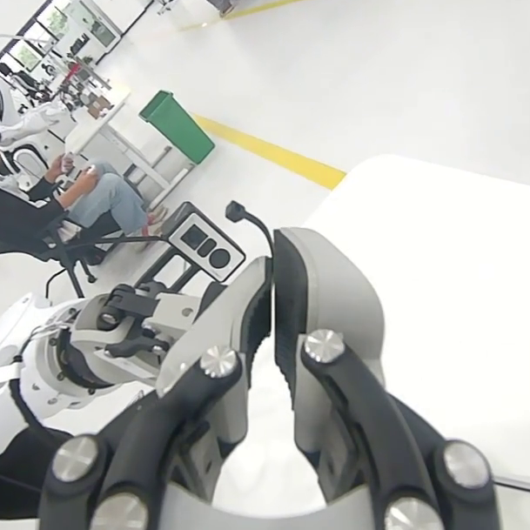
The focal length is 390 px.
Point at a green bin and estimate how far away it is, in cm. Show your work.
Location: (161, 111)
Opposite edges: (150, 101), (209, 151)
Span in pixels = sqrt((209 - 150)^2 + (151 - 101)^2) = 77 px
Real span: about 49.8 cm
Distance = focal length * real span / span in pixels = 390 * 49.8 / 77 = 252.2 cm
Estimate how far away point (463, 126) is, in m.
1.42
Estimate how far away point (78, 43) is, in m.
5.29
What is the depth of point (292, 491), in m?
0.34
